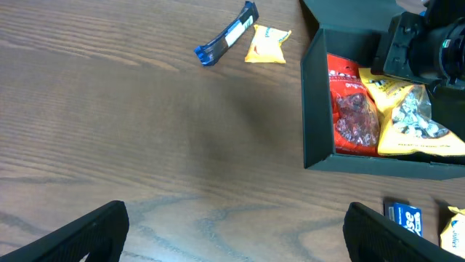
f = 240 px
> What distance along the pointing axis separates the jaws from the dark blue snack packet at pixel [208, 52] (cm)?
Around 29.8 centimetres to go.
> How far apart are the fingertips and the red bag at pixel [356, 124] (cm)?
It measures 27.8 centimetres.
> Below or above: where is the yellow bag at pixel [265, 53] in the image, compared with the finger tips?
In the image, the yellow bag at pixel [265, 53] is above the finger tips.
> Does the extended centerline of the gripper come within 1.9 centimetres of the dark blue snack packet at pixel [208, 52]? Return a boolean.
false
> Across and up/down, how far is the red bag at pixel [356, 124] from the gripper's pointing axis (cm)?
The gripper should go 16.3 centimetres right and 5.8 centimetres down.
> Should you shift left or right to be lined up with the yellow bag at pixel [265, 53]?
Right, that's it.
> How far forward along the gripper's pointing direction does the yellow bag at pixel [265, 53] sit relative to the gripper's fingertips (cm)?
30.9 centimetres in the pointing direction.
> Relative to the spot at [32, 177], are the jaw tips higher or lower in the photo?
The jaw tips are lower in the photo.
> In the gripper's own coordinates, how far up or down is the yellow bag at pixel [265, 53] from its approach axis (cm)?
Moving 2.0 centimetres up aligns it.
